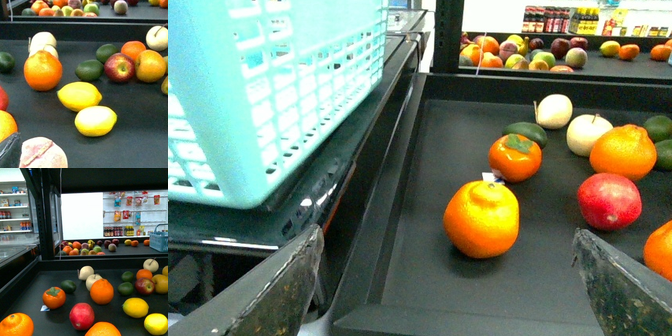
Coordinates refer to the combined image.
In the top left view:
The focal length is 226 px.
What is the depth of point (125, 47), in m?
0.71
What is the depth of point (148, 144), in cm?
43.4
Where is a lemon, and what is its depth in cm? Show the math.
Pixel: (96, 121)
Edge pixels: (74, 121), (116, 121)
Span in pixels = 116 − 74 = 42 px
True span ≈ 8.6 cm
Distance from the camera = focal length × true span / span in pixels = 226 × 8.6 / 42 = 46.3 cm
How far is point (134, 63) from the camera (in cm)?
64.4
